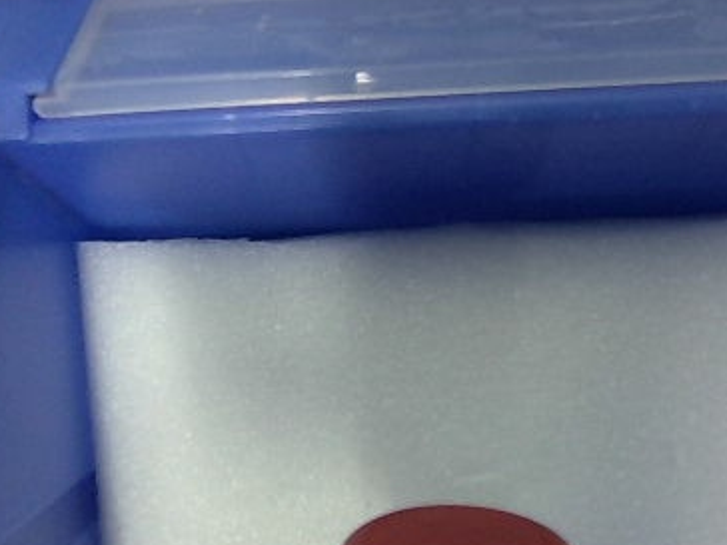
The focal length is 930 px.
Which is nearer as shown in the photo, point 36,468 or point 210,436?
point 36,468

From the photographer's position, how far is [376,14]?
0.179m

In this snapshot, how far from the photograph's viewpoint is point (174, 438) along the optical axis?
20.7cm

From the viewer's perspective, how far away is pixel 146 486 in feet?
0.685

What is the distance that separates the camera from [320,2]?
18.3 centimetres

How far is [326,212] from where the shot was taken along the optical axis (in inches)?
7.85

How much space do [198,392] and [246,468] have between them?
0.020 m

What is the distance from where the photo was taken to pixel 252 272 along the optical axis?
0.204m

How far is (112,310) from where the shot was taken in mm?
205

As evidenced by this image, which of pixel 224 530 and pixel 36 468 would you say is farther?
pixel 224 530

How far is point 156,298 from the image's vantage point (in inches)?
8.06

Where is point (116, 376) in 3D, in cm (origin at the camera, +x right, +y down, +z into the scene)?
(-5.4, 2.3, 20.6)

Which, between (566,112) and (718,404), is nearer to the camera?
(566,112)

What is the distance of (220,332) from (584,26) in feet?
0.325

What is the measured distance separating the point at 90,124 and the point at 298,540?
10.2 cm

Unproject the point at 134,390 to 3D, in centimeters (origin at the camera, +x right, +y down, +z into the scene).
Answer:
(-5.1, 2.6, 20.7)

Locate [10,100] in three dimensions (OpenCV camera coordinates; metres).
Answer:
(-0.063, -0.031, 0.169)

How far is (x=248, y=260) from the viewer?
204 millimetres

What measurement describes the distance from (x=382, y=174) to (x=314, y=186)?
0.014 metres

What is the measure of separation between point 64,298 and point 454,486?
0.094m

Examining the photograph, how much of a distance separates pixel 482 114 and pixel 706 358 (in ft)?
0.265
